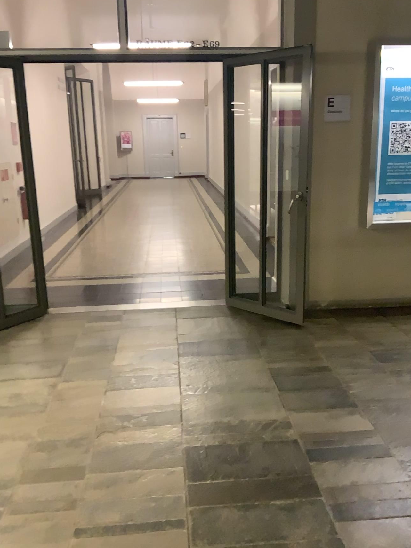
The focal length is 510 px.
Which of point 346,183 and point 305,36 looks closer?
point 305,36

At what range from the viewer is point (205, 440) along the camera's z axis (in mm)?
2633

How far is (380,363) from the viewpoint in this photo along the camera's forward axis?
11.4ft

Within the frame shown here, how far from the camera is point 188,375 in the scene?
10.9 ft

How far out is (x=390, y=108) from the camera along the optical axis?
418cm

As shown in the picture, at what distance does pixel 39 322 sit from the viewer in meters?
4.28

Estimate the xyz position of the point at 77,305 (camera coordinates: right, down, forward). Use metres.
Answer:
(-1.14, 0.28, 4.63)

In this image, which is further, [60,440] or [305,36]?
[305,36]

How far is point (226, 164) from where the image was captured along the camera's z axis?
428 cm

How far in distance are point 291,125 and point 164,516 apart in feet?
9.18

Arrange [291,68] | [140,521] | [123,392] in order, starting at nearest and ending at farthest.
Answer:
[140,521], [123,392], [291,68]

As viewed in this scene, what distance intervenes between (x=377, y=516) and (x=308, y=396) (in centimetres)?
98

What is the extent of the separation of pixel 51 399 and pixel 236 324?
165 centimetres

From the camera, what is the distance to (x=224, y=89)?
13.5 feet

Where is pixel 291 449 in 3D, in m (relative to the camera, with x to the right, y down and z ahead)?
(0.42, 0.86, 2.53)

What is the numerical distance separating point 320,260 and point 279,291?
498mm

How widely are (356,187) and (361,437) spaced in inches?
88.1

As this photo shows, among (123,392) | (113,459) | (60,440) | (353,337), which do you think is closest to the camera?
(113,459)

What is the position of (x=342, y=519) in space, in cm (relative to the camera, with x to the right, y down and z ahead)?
(55, 99, 208)

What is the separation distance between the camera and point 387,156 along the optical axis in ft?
13.9

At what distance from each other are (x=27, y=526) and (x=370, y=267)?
342 centimetres

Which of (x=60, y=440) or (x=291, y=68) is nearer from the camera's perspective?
(x=60, y=440)

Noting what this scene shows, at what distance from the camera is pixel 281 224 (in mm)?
3964
